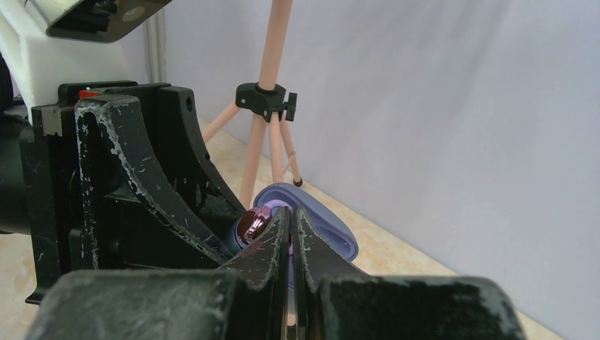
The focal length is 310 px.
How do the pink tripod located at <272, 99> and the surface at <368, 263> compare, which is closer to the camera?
The pink tripod located at <272, 99>
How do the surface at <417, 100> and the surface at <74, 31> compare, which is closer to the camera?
The surface at <74, 31>
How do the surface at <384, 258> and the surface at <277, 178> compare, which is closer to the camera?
The surface at <277, 178>
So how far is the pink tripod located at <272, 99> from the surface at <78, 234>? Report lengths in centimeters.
25.6 cm
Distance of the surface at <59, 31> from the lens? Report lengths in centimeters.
10.5 cm
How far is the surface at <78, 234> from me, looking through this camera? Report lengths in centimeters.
11.5 cm
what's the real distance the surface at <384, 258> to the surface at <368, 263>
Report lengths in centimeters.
3.8 cm
